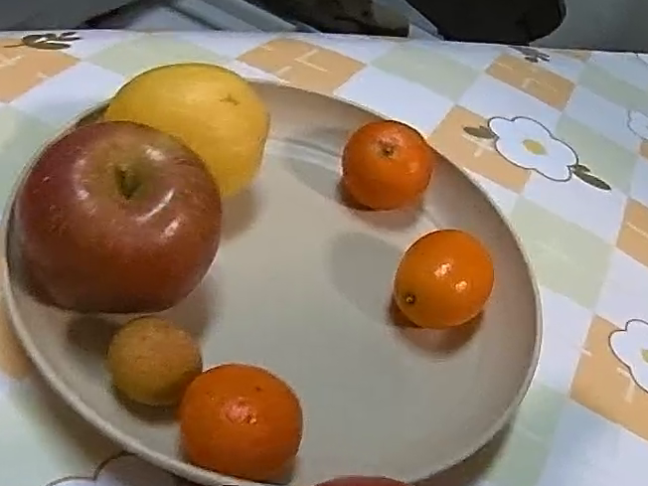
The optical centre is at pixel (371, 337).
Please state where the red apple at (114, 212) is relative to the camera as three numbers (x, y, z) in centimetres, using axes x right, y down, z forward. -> (-6.8, -3.4, 20.6)
